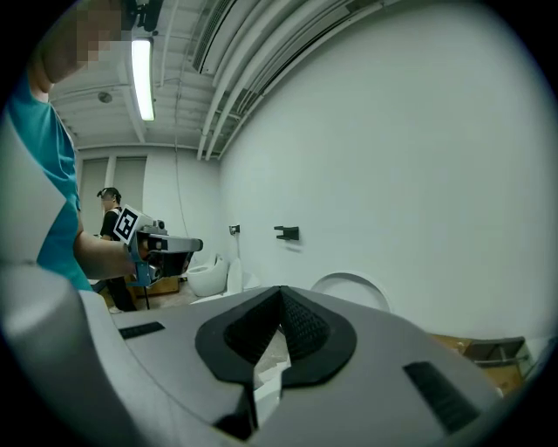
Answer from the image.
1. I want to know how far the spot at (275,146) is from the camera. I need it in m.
1.076 m
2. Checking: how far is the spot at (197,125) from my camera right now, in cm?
176.6 cm
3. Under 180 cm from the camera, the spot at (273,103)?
yes
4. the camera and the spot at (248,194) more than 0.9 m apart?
yes
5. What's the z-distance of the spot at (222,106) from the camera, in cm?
134.3 cm
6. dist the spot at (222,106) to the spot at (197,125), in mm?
817 mm
